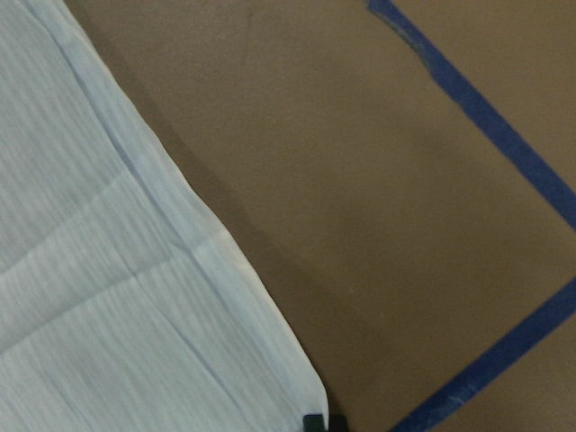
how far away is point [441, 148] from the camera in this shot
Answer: 17.4 centimeters
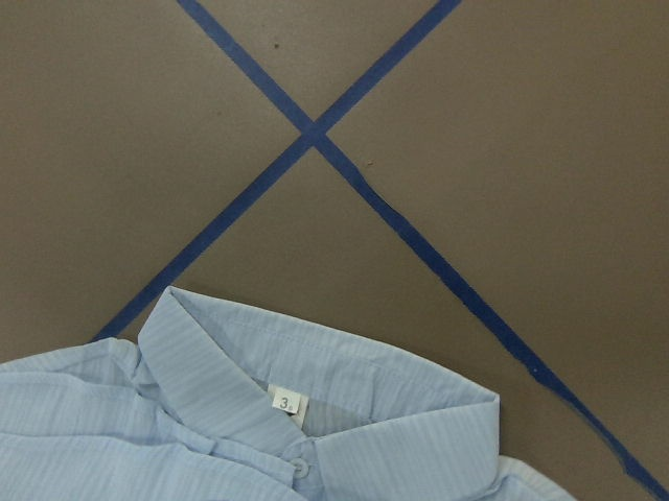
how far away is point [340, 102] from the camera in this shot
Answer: 29.2 centimeters
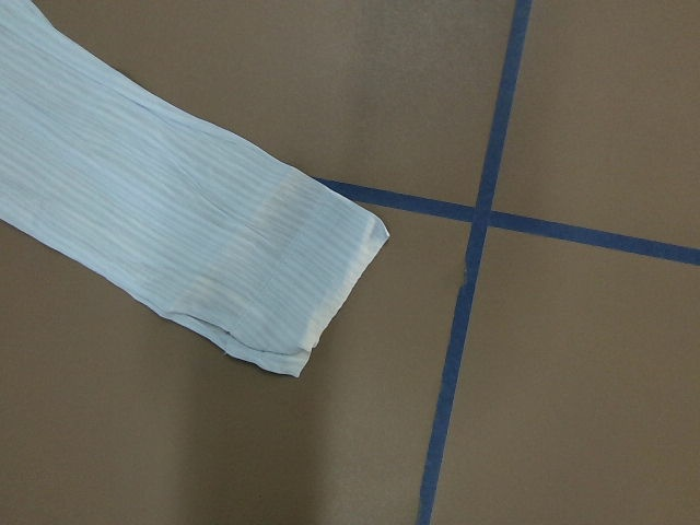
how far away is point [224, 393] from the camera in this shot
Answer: 32.3 centimeters
